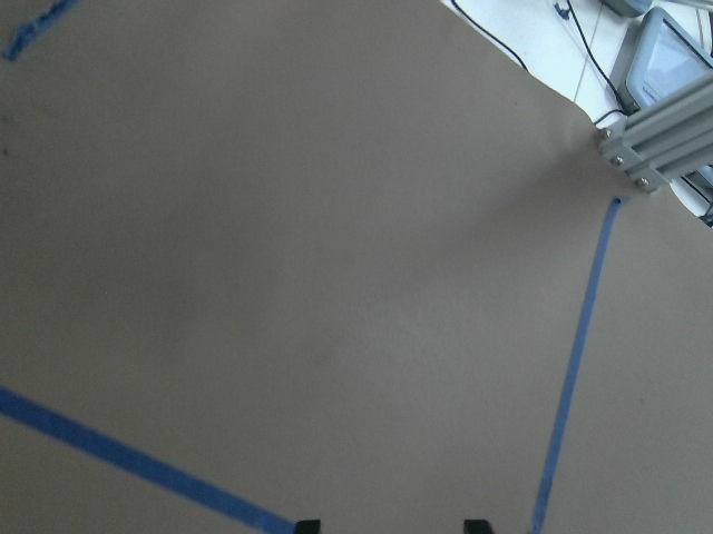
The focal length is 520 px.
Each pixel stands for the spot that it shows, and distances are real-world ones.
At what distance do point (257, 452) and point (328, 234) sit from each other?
130 mm

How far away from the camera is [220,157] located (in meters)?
0.30

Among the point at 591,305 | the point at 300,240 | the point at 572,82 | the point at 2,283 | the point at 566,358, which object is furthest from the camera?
the point at 572,82

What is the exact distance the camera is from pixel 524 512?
1.057ft

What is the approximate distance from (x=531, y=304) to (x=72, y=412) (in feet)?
0.96

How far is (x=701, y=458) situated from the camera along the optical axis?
409mm

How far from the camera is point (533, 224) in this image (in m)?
0.40

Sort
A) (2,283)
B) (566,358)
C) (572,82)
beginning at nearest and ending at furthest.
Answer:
(2,283), (566,358), (572,82)

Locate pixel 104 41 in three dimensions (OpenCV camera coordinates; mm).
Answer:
(-140, -126, 285)

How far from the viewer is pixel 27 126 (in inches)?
10.05

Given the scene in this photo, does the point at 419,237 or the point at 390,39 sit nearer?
the point at 419,237

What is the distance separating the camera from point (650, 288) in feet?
1.44

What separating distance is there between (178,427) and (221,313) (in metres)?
0.06

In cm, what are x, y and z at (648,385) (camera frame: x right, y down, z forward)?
(22.8, 9.0, 40.4)

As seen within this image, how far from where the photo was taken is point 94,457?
23.0cm

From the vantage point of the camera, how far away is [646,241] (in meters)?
0.45

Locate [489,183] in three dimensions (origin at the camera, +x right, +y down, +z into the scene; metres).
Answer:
(0.099, -0.065, 0.387)

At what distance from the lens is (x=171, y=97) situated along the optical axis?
0.29m

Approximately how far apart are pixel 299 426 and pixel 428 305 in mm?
113

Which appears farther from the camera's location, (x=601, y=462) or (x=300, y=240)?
(x=601, y=462)

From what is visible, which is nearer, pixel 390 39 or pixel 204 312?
pixel 204 312

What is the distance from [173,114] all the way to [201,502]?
205 millimetres

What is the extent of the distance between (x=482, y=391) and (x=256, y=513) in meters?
0.16
